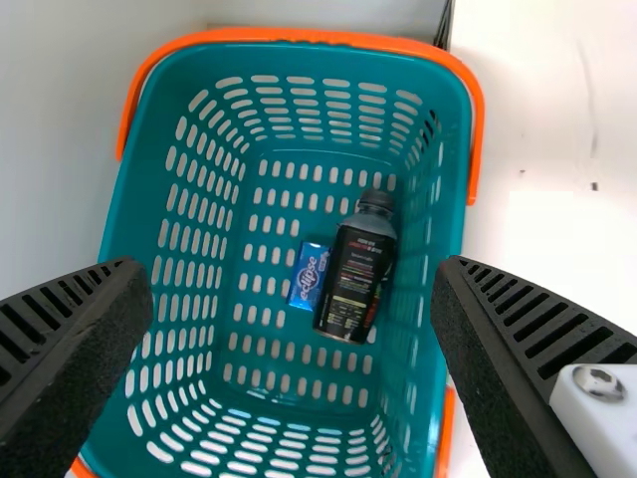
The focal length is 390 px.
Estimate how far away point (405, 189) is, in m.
0.452
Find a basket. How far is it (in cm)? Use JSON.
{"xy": [455, 159], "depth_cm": 27.7}
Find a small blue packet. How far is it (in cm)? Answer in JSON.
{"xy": [308, 274], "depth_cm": 44.7}
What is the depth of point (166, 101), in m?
0.324
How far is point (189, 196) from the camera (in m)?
0.380
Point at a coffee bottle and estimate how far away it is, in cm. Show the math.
Location: (352, 281)
Edge pixels: (340, 338), (381, 190)
Size in the image = sqrt((381 - 340)^2 + (338 - 190)^2) = 154 px
Physical size ≈ 16.2 cm
Depth = focal length * physical size / size in the image = 390 * 16.2 / 154 = 41.0 cm
